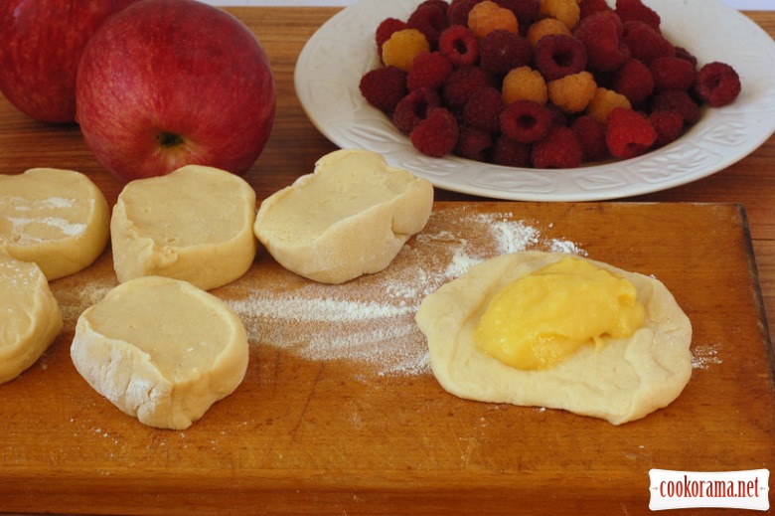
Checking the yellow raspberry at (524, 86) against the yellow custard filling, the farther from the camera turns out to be the yellow raspberry.
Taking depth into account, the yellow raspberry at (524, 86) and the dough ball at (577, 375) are 17.2 cm apart.
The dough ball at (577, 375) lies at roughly 47.8 cm from the camera.
